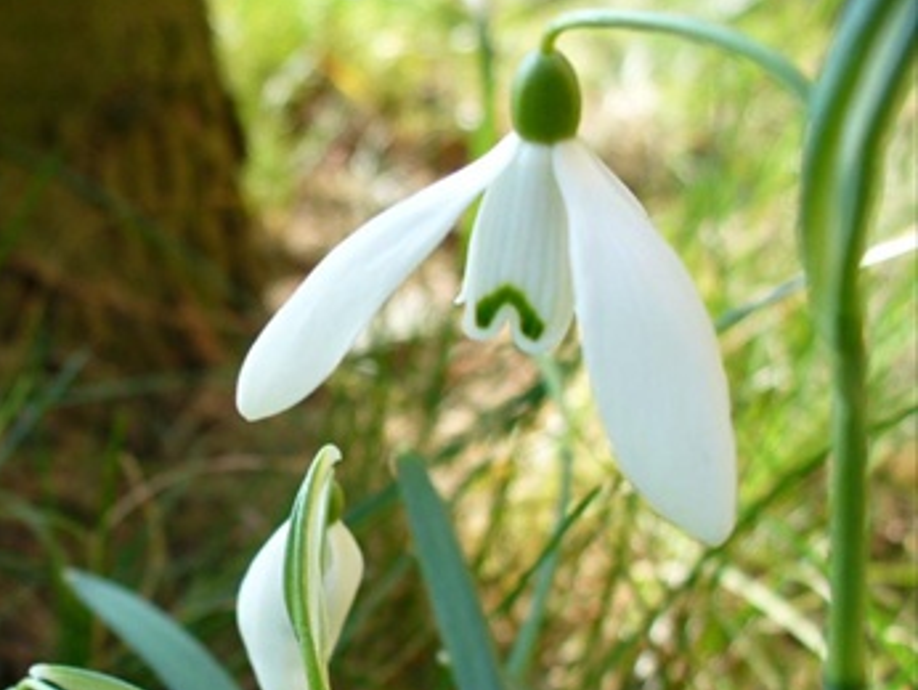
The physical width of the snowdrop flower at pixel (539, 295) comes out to 2.5 cm.
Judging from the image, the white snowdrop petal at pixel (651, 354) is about 2.6 cm long.
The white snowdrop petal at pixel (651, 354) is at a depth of 16.4 cm.
